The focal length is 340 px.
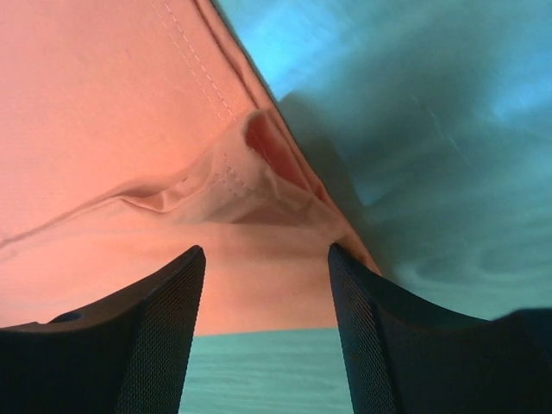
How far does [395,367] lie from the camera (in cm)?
6.6

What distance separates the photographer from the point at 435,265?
137 millimetres

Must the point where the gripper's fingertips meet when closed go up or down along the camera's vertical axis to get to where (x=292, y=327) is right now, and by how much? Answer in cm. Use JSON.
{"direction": "down", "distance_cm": 4.7}

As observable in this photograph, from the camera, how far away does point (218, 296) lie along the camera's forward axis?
20.2 cm

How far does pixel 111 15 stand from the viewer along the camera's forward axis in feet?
0.431

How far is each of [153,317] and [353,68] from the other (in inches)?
3.81

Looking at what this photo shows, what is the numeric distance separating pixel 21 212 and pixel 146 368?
0.214 m

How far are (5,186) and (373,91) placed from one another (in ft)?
0.801

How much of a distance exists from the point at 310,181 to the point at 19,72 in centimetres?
15.5

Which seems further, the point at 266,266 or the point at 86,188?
the point at 86,188

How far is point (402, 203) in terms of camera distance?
12.9 cm

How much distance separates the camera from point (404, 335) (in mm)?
61

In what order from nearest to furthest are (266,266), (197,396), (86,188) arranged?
(266,266) → (86,188) → (197,396)

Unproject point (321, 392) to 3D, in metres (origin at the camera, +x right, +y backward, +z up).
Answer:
(0.028, -0.218, -0.118)

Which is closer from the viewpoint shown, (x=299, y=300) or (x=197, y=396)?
(x=299, y=300)

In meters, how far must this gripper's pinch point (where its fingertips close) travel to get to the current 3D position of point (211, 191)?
0.036

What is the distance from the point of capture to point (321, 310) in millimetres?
176

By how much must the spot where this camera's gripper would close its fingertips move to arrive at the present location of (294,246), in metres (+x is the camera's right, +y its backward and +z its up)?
(0.013, -0.008, 0.002)

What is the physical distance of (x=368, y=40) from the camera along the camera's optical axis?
0.104 metres

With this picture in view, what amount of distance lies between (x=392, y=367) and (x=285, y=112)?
0.092m

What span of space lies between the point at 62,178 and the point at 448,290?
21.1 cm

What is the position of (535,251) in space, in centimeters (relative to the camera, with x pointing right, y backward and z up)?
(9.1, -11.9, -1.5)

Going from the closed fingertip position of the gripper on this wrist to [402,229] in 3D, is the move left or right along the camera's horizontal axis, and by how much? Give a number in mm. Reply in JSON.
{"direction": "right", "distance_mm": 54}

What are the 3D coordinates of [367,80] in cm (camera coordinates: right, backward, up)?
(2.9, -11.1, 4.2)

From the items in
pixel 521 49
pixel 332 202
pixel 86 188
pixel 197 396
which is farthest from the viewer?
pixel 197 396

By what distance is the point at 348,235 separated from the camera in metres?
0.142
